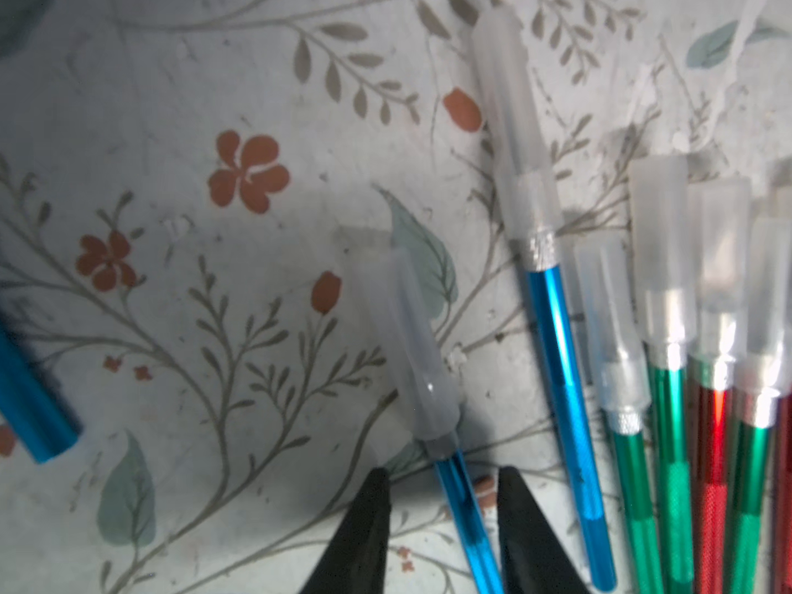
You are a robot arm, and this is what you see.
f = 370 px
> gap between jaw tips and the blue handle @ (29, 407)? (in cm)
9.4 cm
